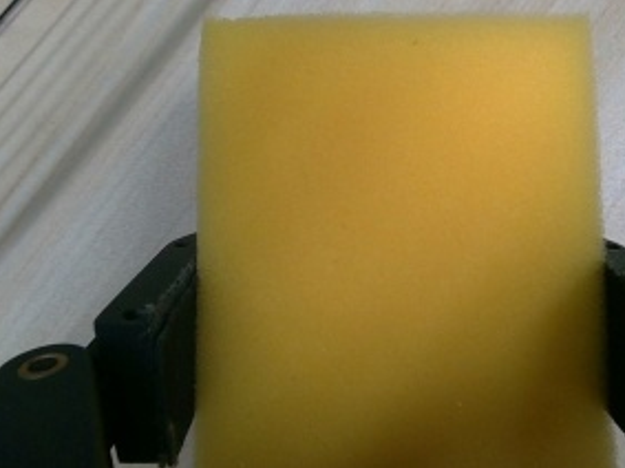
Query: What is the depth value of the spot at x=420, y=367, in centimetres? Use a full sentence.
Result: From the viewpoint of this photo, the spot at x=420, y=367 is 7.4 cm away.
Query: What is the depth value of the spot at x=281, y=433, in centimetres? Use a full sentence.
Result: From the viewpoint of this photo, the spot at x=281, y=433 is 7.5 cm away.
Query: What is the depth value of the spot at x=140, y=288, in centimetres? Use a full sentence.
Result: From the viewpoint of this photo, the spot at x=140, y=288 is 7.4 cm away.
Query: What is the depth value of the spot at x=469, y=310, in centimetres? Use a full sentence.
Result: From the viewpoint of this photo, the spot at x=469, y=310 is 7.4 cm away.
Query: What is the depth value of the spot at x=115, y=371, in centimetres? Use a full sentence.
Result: From the viewpoint of this photo, the spot at x=115, y=371 is 6.8 cm away.
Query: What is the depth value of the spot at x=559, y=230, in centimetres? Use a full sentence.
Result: From the viewpoint of this photo, the spot at x=559, y=230 is 7.4 cm away.
